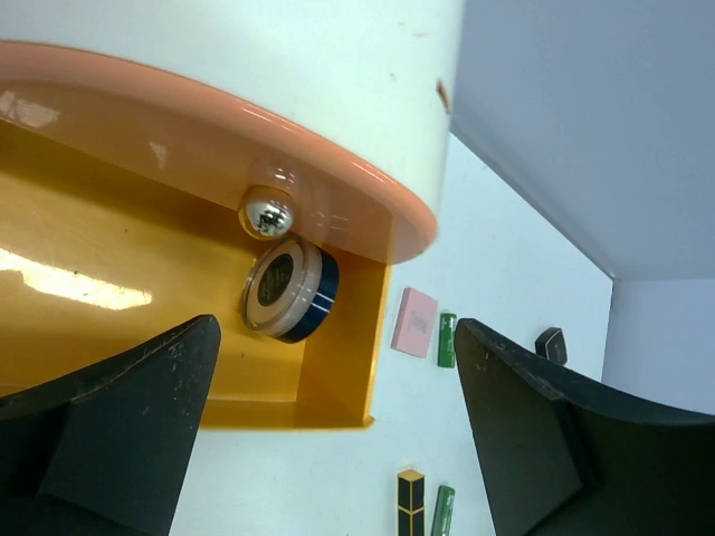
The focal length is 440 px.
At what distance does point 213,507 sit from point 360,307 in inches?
9.14

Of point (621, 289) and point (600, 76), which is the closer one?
point (600, 76)

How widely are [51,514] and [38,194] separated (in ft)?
0.640

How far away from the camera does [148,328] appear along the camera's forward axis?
24.6cm

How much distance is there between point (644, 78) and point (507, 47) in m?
0.146

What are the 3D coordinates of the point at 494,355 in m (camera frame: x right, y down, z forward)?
(0.035, 0.020, 0.109)

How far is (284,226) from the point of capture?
0.174 metres

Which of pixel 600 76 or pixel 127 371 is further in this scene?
pixel 600 76

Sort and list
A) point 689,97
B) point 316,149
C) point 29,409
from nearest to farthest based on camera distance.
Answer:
point 29,409
point 316,149
point 689,97

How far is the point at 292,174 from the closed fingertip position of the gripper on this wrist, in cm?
5.5

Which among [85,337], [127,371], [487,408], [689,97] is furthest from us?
[689,97]

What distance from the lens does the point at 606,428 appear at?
6.2cm

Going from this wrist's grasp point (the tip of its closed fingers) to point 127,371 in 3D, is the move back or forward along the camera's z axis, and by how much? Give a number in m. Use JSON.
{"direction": "back", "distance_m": 0.056}

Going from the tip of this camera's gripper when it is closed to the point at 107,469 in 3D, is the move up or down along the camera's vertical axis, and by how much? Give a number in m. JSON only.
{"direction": "down", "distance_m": 0.021}

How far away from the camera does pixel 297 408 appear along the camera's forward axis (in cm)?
28.6

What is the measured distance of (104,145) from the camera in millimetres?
157

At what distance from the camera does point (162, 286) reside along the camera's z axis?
251 mm

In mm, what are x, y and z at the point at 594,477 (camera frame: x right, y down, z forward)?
(36, 30, 65)

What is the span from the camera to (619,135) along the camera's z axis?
1.798ft

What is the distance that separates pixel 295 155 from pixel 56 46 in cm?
6.9

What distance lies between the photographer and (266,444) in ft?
1.304

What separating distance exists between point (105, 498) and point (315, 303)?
166 millimetres

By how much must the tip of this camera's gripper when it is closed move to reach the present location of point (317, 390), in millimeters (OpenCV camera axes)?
(-18, 60, 140)

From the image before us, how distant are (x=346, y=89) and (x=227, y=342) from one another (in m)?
0.184

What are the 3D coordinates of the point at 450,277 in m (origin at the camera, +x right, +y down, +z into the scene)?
(0.127, 0.003, 0.571)

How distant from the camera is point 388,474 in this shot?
0.492m

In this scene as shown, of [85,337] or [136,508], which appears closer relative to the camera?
[136,508]
